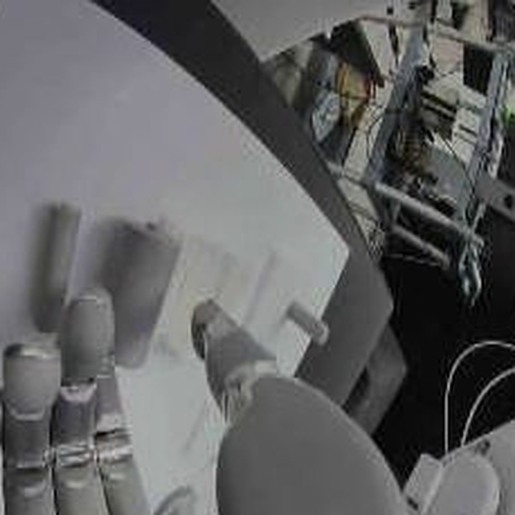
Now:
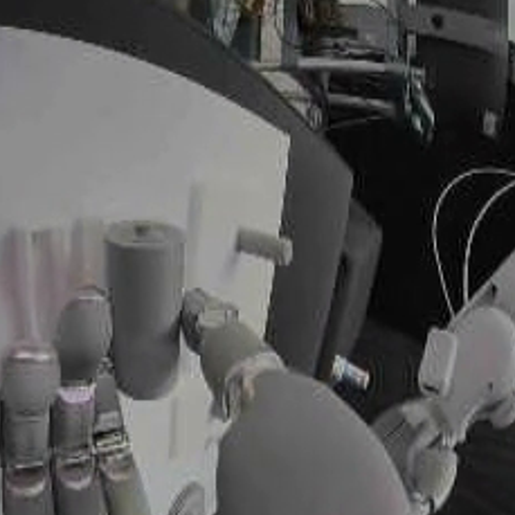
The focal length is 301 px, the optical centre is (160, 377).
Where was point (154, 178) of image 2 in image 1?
[249, 230]
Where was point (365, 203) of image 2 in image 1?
[398, 335]
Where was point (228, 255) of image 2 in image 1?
[278, 318]
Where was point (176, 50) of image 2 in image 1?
[291, 147]
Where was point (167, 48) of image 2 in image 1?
[286, 143]
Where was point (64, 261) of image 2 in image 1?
[180, 253]
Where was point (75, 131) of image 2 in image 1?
[215, 171]
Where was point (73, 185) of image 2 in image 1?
[202, 206]
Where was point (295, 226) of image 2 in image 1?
[334, 317]
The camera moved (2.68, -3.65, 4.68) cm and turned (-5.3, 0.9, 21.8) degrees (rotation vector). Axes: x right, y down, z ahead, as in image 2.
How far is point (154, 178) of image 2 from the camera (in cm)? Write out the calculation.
In image 1: (249, 230)
Lens distortion: too large to triangulate
Depth ≈ 15.7 cm
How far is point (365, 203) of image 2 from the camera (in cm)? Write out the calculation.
In image 1: (398, 335)
Lens distortion: too large to triangulate
Depth ≈ 219.3 cm
